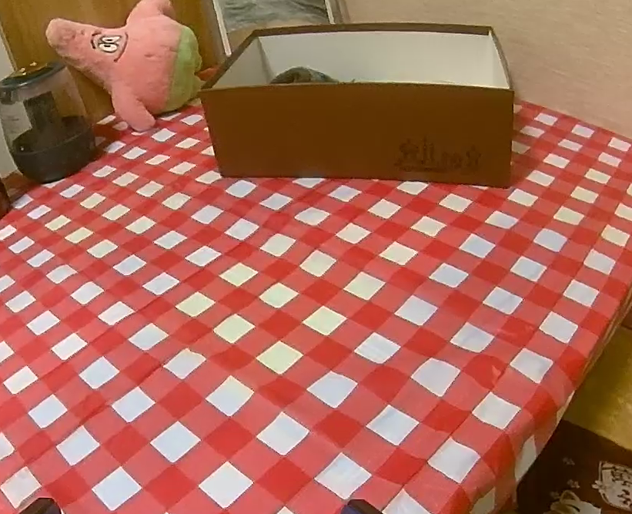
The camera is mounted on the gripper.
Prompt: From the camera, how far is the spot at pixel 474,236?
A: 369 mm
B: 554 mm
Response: B

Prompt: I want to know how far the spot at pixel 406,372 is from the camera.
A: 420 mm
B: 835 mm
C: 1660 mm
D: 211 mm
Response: A

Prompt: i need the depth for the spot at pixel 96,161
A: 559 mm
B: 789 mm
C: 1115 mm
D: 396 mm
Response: B

